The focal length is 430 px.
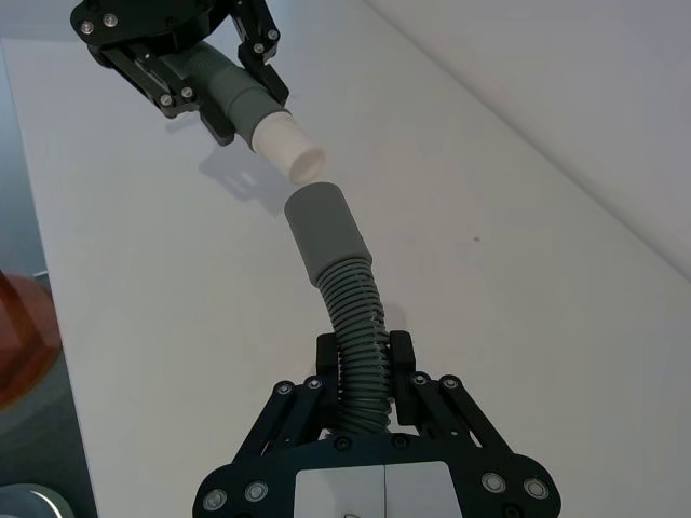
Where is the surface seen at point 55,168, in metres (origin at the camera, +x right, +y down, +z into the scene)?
(-0.252, -0.078, 0.363)

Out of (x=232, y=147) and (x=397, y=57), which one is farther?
(x=397, y=57)

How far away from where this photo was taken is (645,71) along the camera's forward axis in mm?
363

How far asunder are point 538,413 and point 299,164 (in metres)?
0.235

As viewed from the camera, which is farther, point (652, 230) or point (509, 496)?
point (652, 230)

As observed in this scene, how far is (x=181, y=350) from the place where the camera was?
0.289 m

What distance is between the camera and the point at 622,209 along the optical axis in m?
0.406

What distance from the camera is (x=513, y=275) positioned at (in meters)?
0.348

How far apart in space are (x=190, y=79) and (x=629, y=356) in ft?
1.152

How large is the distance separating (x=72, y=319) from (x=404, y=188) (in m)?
0.283

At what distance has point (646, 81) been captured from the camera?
366mm

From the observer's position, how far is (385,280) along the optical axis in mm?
333

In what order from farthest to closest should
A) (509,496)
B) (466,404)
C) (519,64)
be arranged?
1. (519,64)
2. (466,404)
3. (509,496)

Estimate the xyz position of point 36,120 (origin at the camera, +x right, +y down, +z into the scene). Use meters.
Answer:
(-0.290, -0.129, 0.391)

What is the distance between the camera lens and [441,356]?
30.3 cm

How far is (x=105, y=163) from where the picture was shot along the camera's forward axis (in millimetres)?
371

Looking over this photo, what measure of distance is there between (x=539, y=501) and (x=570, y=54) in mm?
437

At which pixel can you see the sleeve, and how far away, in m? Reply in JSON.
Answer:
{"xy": [289, 147], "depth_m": 0.191}
